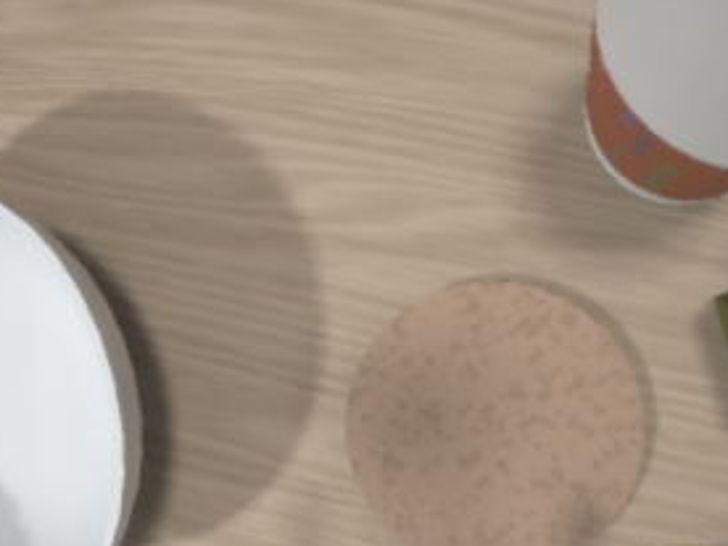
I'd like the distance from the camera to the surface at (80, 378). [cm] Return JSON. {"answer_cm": 25.6}
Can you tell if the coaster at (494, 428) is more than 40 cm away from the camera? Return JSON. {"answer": false}
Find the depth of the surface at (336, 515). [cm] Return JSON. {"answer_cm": 23.7}
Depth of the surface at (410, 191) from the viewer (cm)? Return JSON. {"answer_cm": 22.8}
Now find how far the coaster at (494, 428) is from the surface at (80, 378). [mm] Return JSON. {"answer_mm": 142}
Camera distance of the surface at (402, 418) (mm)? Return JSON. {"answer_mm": 227}
